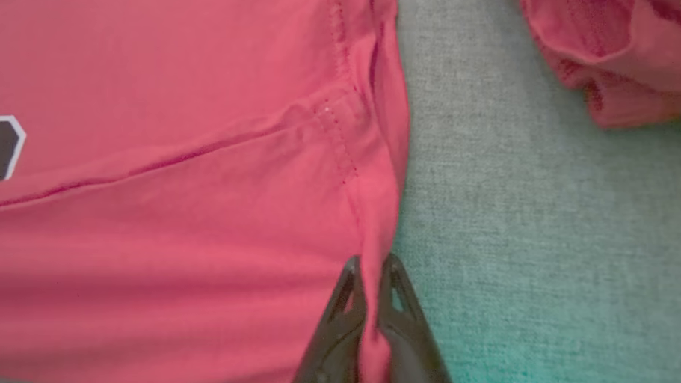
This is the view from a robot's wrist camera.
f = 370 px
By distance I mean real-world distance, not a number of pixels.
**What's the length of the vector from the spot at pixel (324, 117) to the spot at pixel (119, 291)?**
About 8.5 cm, straight-line.

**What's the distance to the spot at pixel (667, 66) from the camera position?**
9.0 cm, roughly.

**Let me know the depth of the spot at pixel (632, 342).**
Estimated at 9.1 cm.

